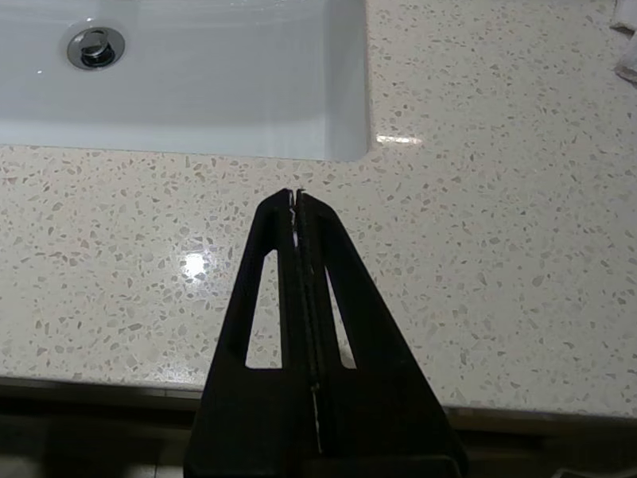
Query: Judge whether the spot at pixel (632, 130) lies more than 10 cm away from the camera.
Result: yep
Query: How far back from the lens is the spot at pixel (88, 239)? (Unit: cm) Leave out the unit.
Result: 22.6
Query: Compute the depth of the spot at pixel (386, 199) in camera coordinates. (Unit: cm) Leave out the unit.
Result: 24.5
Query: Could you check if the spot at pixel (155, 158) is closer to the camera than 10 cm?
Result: nope
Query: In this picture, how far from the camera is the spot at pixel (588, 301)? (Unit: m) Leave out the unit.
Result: 0.227
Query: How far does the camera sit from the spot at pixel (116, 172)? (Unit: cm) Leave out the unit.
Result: 24.5
